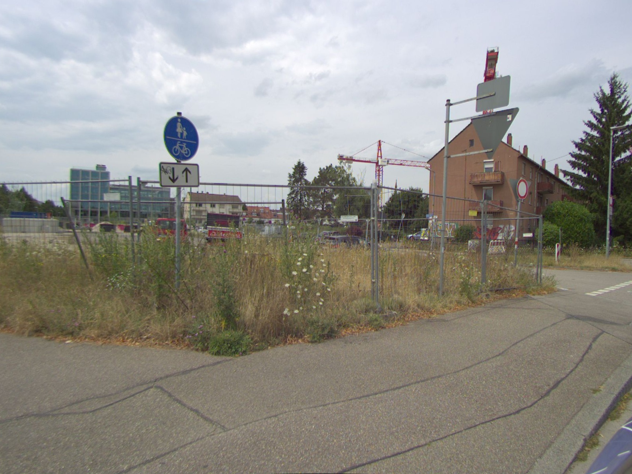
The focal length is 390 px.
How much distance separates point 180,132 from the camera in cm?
559

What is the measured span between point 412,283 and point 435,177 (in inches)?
1574

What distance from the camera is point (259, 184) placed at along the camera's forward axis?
580cm

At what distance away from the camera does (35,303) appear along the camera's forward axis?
5.09m

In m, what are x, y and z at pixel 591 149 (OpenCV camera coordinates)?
(29.58, -8.97, 41.64)

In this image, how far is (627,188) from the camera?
130 feet

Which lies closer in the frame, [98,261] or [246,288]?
[246,288]

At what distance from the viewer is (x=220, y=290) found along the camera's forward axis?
519cm

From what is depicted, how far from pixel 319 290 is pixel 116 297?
294 cm

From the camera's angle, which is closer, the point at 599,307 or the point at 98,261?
the point at 98,261

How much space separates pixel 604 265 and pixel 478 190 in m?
23.2

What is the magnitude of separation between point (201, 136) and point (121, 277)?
2.32 m

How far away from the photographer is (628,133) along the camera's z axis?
41.1 m

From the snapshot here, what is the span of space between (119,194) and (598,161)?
49.0 m

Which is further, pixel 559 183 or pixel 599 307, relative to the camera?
pixel 559 183

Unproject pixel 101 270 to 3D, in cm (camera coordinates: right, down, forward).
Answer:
(-351, 53, 645)

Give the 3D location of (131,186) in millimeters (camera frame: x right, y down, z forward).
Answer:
(-2625, -695, 5596)

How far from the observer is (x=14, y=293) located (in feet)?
17.7

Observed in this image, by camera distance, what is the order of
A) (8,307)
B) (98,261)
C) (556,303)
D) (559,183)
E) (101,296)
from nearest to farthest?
1. (8,307)
2. (101,296)
3. (98,261)
4. (556,303)
5. (559,183)

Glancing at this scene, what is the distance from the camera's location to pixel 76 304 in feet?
17.5

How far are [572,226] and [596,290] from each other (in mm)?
32885

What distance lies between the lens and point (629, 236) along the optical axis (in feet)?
133

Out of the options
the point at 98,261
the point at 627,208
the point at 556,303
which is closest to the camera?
the point at 98,261
